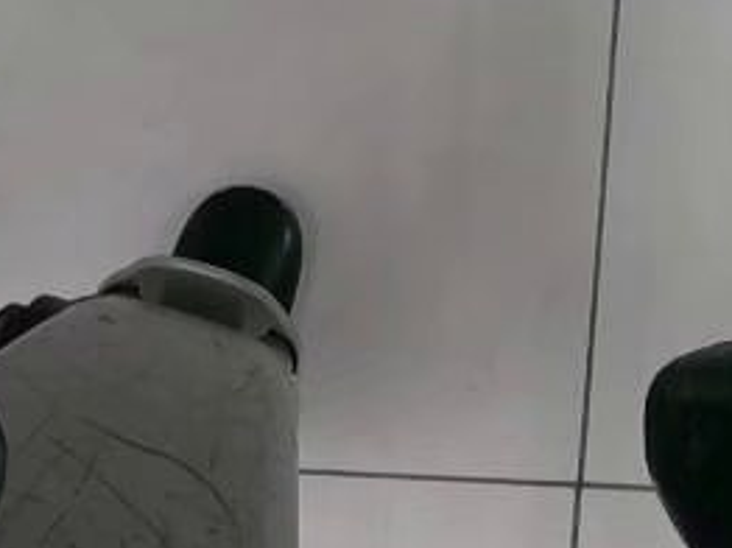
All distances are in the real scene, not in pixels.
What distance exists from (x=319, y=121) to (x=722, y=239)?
0.21 metres

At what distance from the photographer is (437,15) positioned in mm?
574

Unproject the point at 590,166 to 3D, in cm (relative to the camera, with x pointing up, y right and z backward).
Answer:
(5.4, 11.0, -58.4)

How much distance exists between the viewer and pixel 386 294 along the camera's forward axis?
579 mm

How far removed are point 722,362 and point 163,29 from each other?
0.50m

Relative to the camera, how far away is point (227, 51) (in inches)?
22.36

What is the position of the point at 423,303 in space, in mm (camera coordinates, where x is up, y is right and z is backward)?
(-15, 27, -581)

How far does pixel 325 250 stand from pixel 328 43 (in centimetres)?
10.4

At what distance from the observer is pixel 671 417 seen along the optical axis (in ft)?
0.34

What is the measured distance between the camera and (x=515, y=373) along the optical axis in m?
0.59

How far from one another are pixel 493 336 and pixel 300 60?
17.0cm

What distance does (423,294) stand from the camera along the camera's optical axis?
581 millimetres

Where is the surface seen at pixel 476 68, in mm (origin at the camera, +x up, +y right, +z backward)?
(103, 53, -577)

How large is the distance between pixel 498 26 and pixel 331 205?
0.398ft

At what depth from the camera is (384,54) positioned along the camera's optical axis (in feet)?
1.88

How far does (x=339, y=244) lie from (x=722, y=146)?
19.6 centimetres

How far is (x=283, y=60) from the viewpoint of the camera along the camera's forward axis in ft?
1.87

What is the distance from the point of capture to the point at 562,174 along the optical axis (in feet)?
1.91
